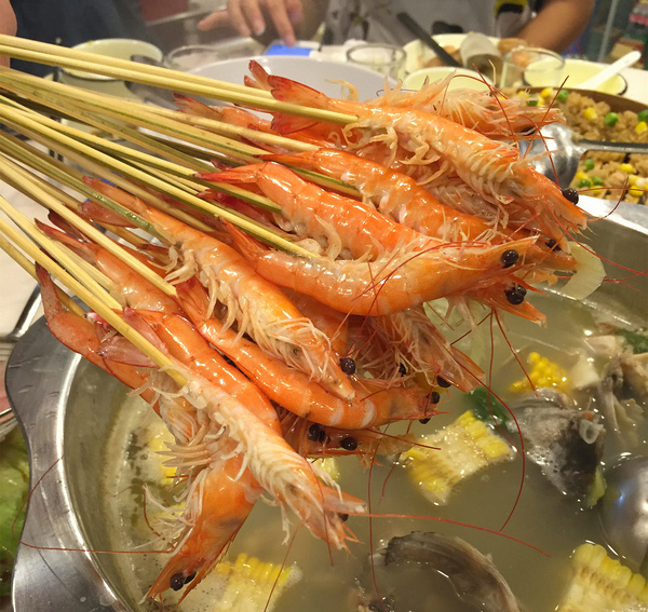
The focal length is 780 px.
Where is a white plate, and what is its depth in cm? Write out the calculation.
Location: (301, 72)
Edges: (191, 70), (392, 83)
Size in the image = √((392 - 191)² + (83 - 70)²) = 201 px
Real size ≈ 16.6 cm
Distance = focal length × real size / size in the image = 780 × 16.6 / 201 = 64.4 cm
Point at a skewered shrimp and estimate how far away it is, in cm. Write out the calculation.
Location: (456, 154)
Edges: (258, 67), (585, 219)
Size in the image = √((585 - 258)² + (219 - 67)²) = 361 px
Real size ≈ 15.2 cm
Distance = focal length × real size / size in the image = 780 × 15.2 / 361 = 32.8 cm
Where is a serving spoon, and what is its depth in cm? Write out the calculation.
Location: (628, 510)
Edges: (624, 458), (639, 572)
Size in the image = √((639 - 624)² + (572 - 458)²) = 115 px
Real size ≈ 6.2 cm
Distance = focal length × real size / size in the image = 780 × 6.2 / 115 = 42.1 cm
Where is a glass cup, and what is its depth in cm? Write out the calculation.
Location: (531, 68)
Edges: (502, 69), (564, 67)
Size in the image = √((564 - 502)² + (69 - 67)²) = 62 px
Real size ≈ 5.9 cm
Distance = focal length × real size / size in the image = 780 × 5.9 / 62 = 74.2 cm
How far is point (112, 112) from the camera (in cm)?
35.1
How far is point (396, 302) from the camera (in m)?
0.315
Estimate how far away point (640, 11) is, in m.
0.913
